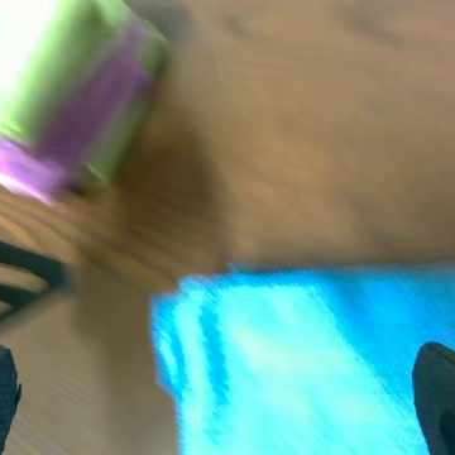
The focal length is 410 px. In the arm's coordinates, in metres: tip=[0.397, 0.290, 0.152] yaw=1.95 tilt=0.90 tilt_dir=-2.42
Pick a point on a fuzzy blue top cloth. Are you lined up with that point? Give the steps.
Fuzzy blue top cloth: at (286, 346)
Where the gripper would land if lowered vertically: (318, 390)
Gap right in the picture ≈ -0.008 m
Gap up in the picture ≈ 0.020 m
Picture right, in the arm's axes = (cos(yaw), sin(yaw)) = (cos(1.95), sin(1.95)) = (-0.370, 0.929)
Picture up, in the arm's axes = (-sin(yaw), cos(yaw)) = (-0.929, -0.370)
Move = gap right · picture right + gap up · picture up = -0.008 · (-0.370, 0.929) + 0.020 · (-0.929, -0.370) = (-0.016, -0.015) m
New position = tip + move = (0.397, 0.290) + (-0.016, -0.015) = (0.381, 0.275) m
Length of the move = √((-0.016)² + (-0.015)²) = 0.022 m
Lined up (within 0.02 m)? 0.022 ≥ 0.02, so no
